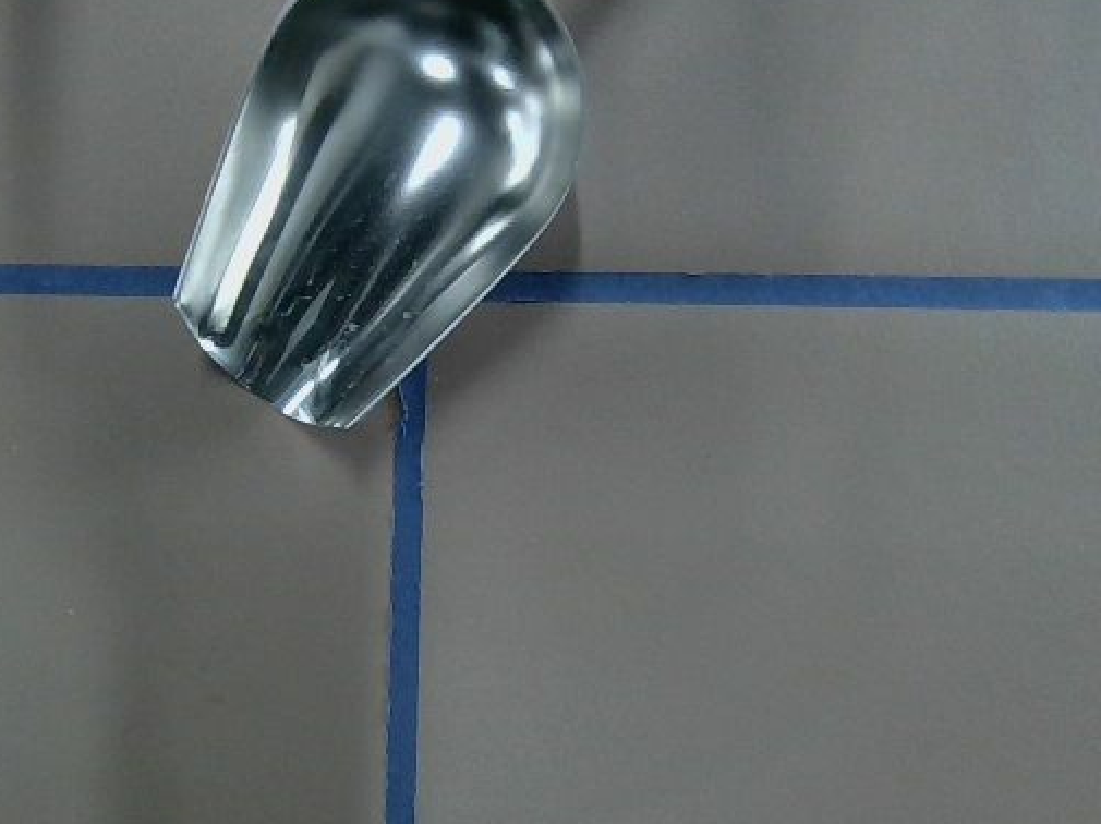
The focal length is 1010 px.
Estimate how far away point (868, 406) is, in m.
0.319
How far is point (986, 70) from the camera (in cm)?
31.4
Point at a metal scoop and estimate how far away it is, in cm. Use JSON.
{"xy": [386, 186], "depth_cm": 30.4}
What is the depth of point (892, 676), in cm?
32.0
